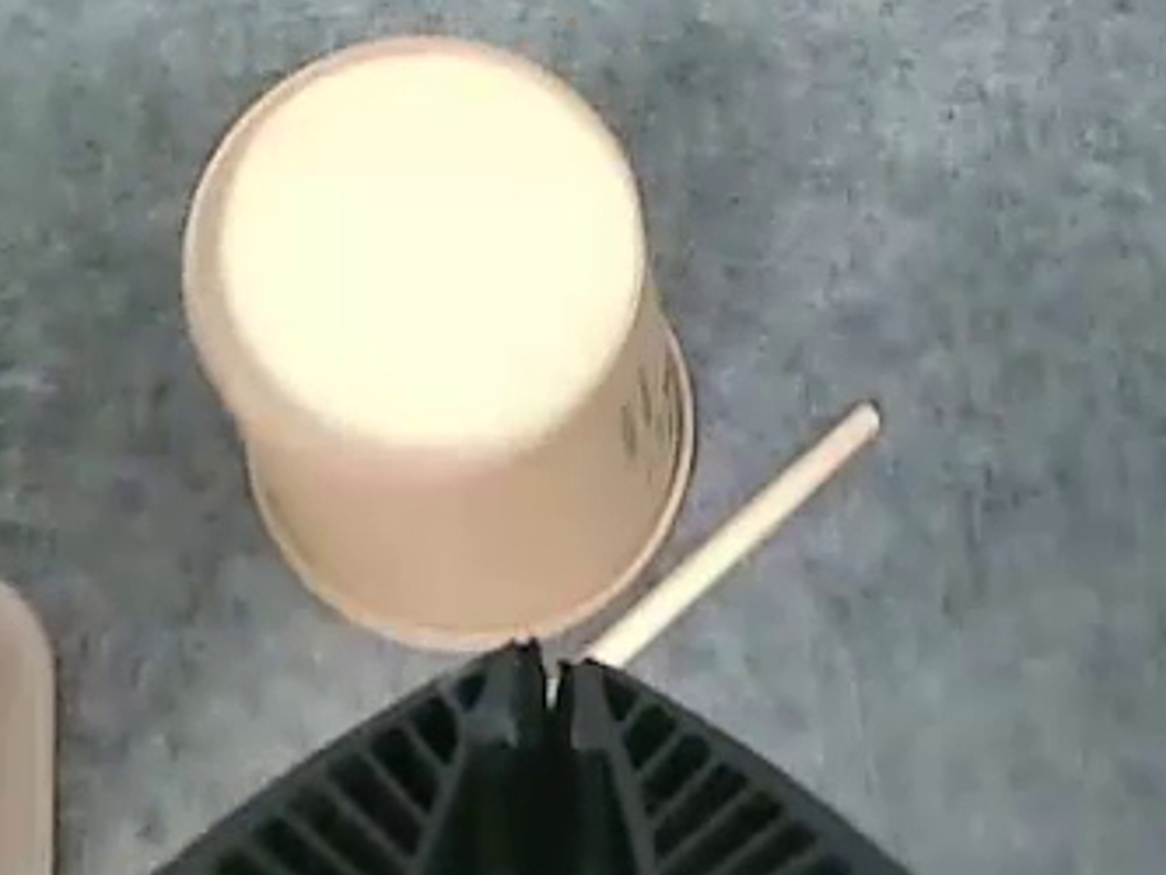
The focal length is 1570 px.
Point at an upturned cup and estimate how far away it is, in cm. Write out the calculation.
Position in the image: (435, 320)
Edges: (226, 401), (652, 287)
Size in pixels = √((652 − 226)² + (401 − 287)²) = 441 px
Physical size ≈ 5.2 cm
Depth = focal length × physical size / size in pixels = 1570 × 5.2 / 441 = 18.5 cm
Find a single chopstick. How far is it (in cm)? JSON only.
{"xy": [733, 540], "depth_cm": 26.4}
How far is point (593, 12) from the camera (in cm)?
28.7
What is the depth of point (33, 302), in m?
0.27
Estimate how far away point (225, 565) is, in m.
0.26
